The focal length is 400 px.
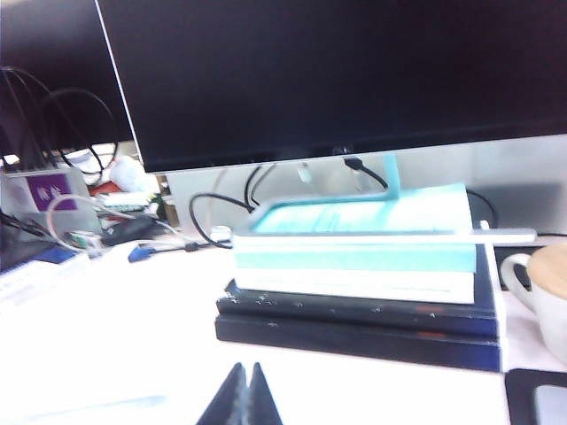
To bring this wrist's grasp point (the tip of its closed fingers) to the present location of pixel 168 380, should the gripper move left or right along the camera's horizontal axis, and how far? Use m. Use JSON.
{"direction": "left", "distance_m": 0.112}

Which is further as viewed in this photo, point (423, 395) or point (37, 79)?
point (37, 79)

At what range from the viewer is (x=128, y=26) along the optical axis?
462mm

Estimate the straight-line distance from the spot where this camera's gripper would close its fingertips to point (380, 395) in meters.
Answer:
0.30

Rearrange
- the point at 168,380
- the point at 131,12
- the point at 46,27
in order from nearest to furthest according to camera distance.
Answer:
the point at 168,380
the point at 131,12
the point at 46,27

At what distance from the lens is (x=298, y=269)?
0.44 meters

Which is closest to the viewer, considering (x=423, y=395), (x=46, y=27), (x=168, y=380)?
(x=423, y=395)

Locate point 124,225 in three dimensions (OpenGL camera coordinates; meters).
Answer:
(-0.328, -0.028, -0.808)

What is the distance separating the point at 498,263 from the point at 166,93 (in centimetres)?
45.6

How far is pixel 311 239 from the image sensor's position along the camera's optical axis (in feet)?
1.44

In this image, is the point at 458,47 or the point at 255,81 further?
the point at 255,81

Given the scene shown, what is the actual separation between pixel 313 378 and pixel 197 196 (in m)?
0.42

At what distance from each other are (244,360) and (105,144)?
642mm

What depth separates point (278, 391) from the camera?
373 mm

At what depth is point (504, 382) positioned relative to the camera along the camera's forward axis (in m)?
0.34

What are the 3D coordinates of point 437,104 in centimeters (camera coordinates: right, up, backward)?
(14.5, 10.4, -39.5)

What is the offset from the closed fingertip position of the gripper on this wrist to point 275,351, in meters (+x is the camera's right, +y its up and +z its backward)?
(-0.004, -0.111, -0.332)

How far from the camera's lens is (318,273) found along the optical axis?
43.0 centimetres

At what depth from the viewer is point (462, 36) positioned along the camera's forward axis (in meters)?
0.36

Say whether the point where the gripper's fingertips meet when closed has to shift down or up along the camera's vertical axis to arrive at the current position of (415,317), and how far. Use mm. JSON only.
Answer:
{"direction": "down", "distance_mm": 63}

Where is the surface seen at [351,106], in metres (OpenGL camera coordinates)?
(0.065, 0.109, -0.421)

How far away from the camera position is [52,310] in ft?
1.94

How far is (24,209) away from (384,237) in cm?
81.9

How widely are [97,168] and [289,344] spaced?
685 millimetres

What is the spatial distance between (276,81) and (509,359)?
0.35m

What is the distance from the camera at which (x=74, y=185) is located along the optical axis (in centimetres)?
81.1
